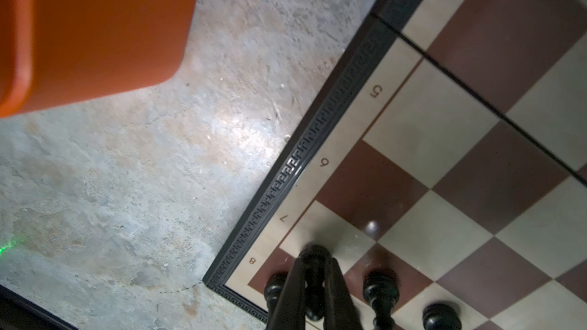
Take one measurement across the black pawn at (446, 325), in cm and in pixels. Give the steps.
Actual span ≈ 1.6 cm
Opposite edges: (423, 325), (461, 325)
Span in the image = 461 - 423 = 38 px
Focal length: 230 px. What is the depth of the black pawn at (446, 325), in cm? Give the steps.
Depth = focal length × actual span / span in the image = 230 × 1.6 / 38 = 9.7 cm
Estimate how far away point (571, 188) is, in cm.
7.8
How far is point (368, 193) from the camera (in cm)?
9.0
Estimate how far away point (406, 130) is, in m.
0.080
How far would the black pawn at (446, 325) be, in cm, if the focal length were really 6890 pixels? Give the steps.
Depth = focal length × actual span / span in the image = 6890 × 1.6 / 38 = 290.1 cm
